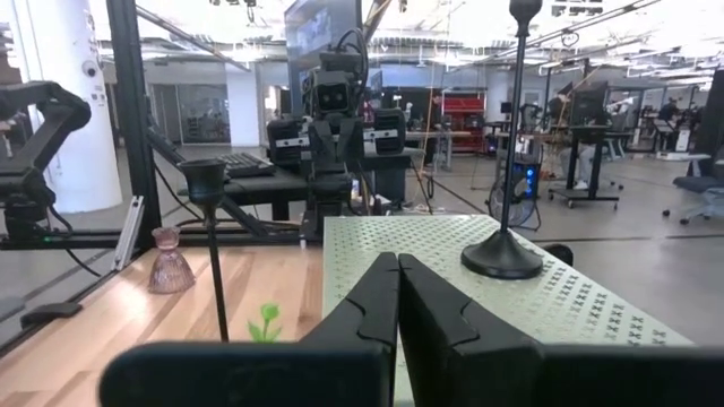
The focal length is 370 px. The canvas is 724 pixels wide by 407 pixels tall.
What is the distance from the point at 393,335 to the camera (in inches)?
2.45

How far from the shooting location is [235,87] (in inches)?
180.56

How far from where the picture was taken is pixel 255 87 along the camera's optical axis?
15.159 ft

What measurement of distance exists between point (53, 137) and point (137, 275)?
0.408 metres

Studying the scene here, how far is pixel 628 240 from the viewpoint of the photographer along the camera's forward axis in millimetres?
3404

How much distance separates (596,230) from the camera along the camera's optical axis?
11.946ft

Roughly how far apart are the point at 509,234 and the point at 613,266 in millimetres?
3147

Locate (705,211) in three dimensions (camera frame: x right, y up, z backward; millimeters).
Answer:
(3739, -45, -3998)

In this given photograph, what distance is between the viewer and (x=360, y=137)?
518 mm

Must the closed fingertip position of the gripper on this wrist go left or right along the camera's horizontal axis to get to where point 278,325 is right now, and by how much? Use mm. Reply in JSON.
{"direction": "left", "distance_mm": 121}

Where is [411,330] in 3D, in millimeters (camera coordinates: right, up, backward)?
(11, -28, -84)

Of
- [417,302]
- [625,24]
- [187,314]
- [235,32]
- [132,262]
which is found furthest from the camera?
[625,24]

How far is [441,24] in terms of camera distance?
4.894 meters

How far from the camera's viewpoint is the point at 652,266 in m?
2.827

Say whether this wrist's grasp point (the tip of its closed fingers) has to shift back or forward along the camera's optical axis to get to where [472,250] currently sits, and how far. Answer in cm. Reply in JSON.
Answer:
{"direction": "forward", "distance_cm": 21.7}

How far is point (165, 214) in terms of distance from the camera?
845mm

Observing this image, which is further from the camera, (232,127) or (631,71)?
(631,71)

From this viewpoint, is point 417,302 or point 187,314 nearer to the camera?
point 417,302

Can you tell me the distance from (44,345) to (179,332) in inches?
5.84

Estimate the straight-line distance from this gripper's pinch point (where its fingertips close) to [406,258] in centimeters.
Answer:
0.7

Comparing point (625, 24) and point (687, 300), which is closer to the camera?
point (687, 300)

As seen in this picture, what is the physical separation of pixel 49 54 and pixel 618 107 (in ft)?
22.232

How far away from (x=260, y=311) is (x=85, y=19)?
4.501 metres

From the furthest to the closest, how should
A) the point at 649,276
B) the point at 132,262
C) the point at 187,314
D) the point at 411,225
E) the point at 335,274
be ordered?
the point at 649,276
the point at 132,262
the point at 187,314
the point at 411,225
the point at 335,274

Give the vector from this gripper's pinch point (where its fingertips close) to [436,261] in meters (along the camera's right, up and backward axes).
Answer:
(0.054, -0.029, -0.218)

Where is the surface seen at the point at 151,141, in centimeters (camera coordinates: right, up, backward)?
(-40.8, 12.7, -70.4)

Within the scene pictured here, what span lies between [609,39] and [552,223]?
10.441ft
